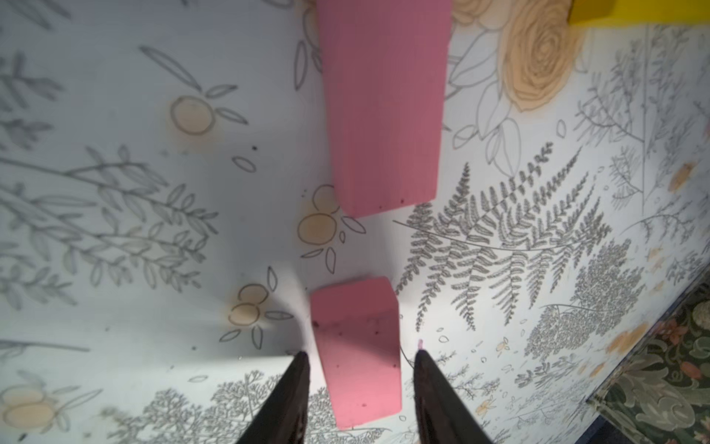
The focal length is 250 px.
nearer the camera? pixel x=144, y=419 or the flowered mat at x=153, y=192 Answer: The flowered mat at x=153, y=192.
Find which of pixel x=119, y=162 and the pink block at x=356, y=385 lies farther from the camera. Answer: The pink block at x=356, y=385.
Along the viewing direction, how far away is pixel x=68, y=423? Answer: About 7.5 cm.
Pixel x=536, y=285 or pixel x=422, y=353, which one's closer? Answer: Pixel x=422, y=353.
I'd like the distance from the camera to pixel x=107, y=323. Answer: About 6.9 cm.
